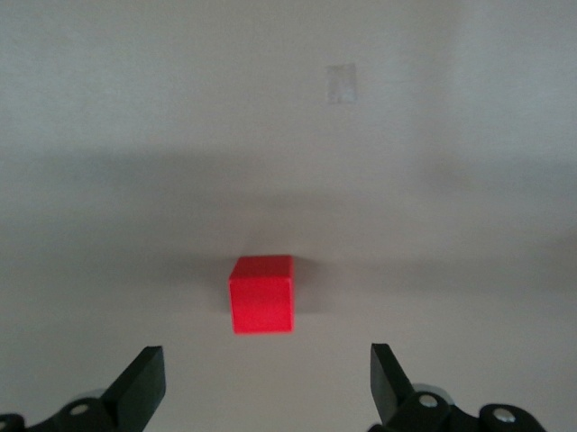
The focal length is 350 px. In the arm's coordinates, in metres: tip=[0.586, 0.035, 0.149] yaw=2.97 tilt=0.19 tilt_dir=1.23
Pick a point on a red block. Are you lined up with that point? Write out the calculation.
Red block: pixel (261, 279)
Where the gripper would land: (284, 245)
Gap right in the picture ≈ -0.015 m
Gap up in the picture ≈ -0.013 m
Picture right, in the arm's axes = (cos(yaw), sin(yaw)) = (cos(2.97), sin(2.97)) = (-0.985, 0.171)
Picture up, in the arm's axes = (-sin(yaw), cos(yaw)) = (-0.171, -0.985)
Move = gap right * picture right + gap up * picture up = -0.015 * (-0.985, 0.171) + (-0.013) * (-0.171, -0.985) = (0.017, 0.010) m
New position = tip + move = (0.586, 0.035) + (0.017, 0.010) = (0.603, 0.045) m
Length of the move = sqrt(0.017^2 + 0.010^2) = 0.01972 m
Lined up (within 0.02 m)? 0.01972 < 0.02, so yes
